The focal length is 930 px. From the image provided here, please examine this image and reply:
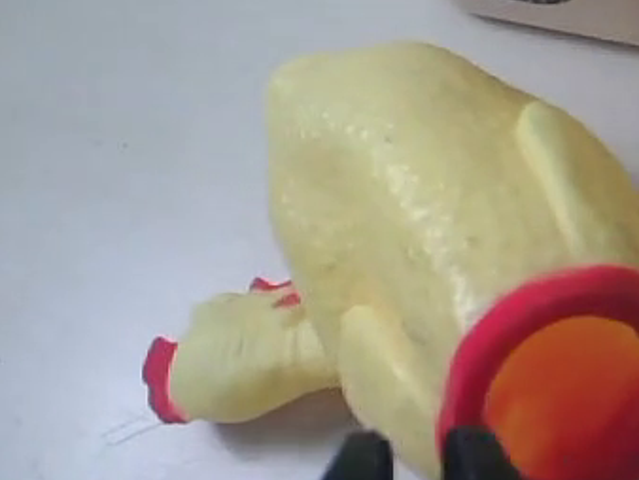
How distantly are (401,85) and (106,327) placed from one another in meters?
0.219

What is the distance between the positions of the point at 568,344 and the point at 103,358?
0.823 feet

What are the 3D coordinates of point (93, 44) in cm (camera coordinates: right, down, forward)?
(-11.1, -9.7, 48.1)

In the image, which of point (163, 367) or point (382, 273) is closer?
point (382, 273)

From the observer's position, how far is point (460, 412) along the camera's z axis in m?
0.158

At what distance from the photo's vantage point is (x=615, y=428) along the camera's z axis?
16.9cm

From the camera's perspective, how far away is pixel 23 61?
500mm

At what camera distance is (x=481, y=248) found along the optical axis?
0.168 m

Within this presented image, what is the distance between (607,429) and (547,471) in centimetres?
1.4

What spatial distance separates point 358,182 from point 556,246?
1.99 inches

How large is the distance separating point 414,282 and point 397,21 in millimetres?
238

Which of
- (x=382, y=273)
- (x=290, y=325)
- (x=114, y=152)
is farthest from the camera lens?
(x=114, y=152)

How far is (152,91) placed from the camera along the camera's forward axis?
1.453 ft

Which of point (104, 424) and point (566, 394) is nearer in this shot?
point (566, 394)

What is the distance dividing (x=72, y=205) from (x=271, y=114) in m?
0.219

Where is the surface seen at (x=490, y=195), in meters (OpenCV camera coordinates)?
(0.033, -0.009, 0.175)

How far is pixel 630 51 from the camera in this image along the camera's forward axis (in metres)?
0.329

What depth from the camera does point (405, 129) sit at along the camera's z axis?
19.4 cm

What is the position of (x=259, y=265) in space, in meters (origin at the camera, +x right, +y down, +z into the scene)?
(-0.023, 0.010, 0.365)

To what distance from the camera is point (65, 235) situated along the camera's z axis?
1.390 feet

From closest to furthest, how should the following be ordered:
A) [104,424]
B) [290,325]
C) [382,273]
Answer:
1. [382,273]
2. [290,325]
3. [104,424]

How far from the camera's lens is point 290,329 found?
30.2 cm

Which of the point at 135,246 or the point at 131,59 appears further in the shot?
the point at 131,59
